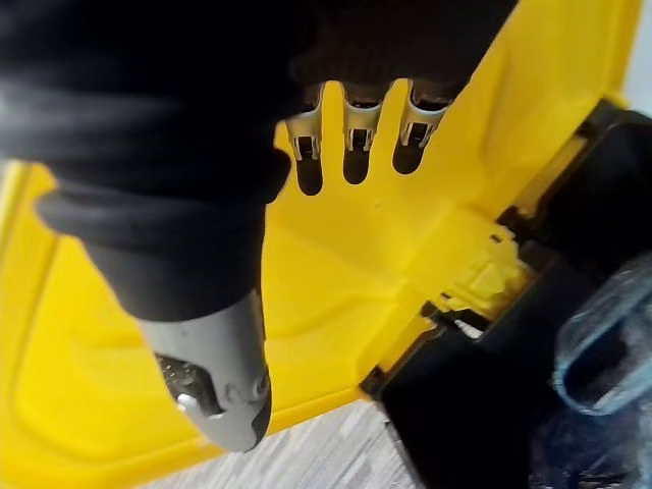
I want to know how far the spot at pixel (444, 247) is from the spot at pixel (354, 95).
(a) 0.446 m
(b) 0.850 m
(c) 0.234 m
c
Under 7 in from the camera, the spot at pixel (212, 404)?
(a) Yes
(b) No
a
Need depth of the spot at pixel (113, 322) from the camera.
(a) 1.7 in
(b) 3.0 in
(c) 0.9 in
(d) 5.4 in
d
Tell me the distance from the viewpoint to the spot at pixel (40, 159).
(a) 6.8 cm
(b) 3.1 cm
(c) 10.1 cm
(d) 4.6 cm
d
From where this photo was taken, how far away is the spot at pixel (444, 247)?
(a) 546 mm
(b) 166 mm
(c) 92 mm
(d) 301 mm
d
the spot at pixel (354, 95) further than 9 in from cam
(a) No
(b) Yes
a
